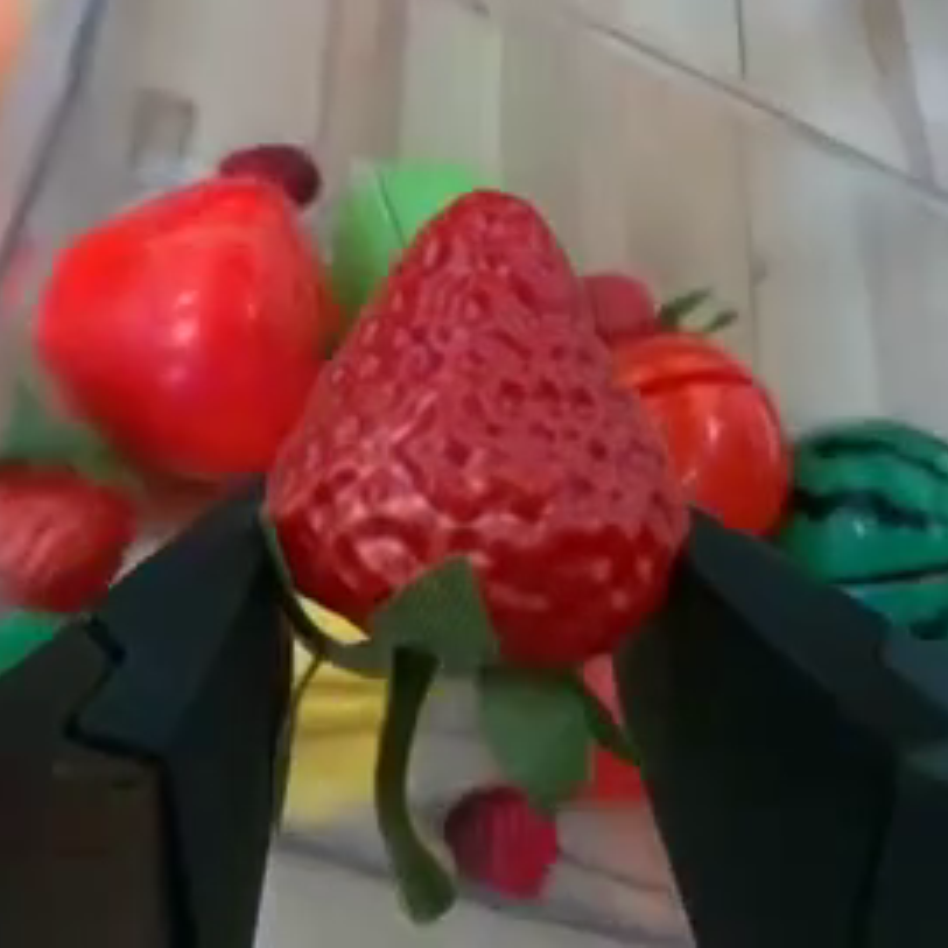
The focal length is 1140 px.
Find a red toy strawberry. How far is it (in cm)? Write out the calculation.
Pixel: (477, 505)
Edge pixels: (324, 601), (669, 477)
Size in pixels = √((669 − 324)² + (601 − 477)²) = 367 px
Physical size ≈ 2.7 cm
Depth = focal length × physical size ÷ size in pixels = 1140 × 2.7 ÷ 367 = 8.4 cm
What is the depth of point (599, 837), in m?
0.249
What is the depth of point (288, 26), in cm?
31.8
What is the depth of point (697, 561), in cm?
8.5
